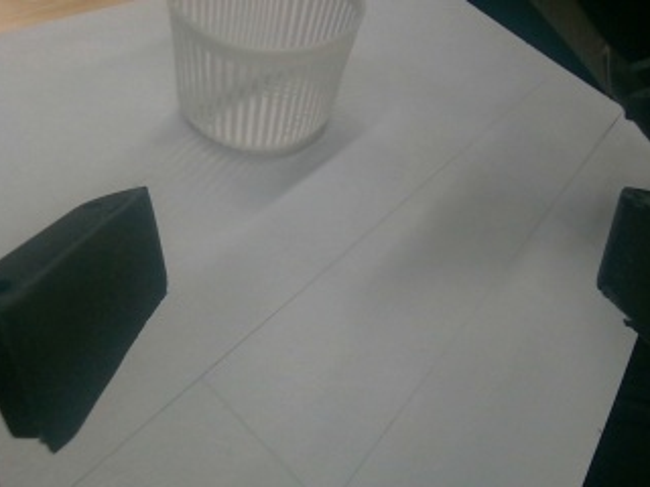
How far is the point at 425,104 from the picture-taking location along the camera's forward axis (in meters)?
0.419

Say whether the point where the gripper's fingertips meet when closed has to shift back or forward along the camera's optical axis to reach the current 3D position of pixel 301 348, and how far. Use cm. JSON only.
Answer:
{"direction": "forward", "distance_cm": 15.2}

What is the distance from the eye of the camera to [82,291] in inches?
2.65

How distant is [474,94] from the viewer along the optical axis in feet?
1.471

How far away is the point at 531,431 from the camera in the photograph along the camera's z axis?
26.2cm

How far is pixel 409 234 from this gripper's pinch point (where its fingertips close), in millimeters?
225

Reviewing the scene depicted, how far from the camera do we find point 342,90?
401mm

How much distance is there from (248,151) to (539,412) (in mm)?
265

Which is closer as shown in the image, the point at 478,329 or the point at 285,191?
the point at 478,329

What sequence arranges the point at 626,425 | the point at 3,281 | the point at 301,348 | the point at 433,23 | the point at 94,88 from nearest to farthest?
the point at 3,281 → the point at 301,348 → the point at 626,425 → the point at 94,88 → the point at 433,23

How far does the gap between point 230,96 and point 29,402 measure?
253 millimetres

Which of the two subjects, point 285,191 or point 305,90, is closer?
point 305,90

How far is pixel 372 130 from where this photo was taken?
1.248 feet

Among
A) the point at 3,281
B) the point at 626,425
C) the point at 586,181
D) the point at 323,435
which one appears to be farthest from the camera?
the point at 586,181

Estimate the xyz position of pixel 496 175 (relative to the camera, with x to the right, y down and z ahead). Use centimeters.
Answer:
(15.4, -6.1, 38.6)

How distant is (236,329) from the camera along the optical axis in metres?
0.257

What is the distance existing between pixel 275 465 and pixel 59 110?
274 mm

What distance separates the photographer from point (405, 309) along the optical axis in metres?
0.289

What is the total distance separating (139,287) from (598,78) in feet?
0.966

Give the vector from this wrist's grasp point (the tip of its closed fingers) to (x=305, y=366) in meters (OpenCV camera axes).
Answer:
(-0.022, 0.075, 0.147)

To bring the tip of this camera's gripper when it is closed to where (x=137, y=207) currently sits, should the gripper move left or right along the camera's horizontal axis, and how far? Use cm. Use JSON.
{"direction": "left", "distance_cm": 4.5}

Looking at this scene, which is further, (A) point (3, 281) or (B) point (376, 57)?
(B) point (376, 57)

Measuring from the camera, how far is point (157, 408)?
0.741 ft

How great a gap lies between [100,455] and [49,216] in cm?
14.2

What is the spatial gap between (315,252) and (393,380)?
0.097m

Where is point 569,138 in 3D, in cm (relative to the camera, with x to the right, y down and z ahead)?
(25.7, -11.0, 44.6)

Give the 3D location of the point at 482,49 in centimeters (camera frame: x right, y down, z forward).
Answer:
(18.4, -22.6, 50.2)
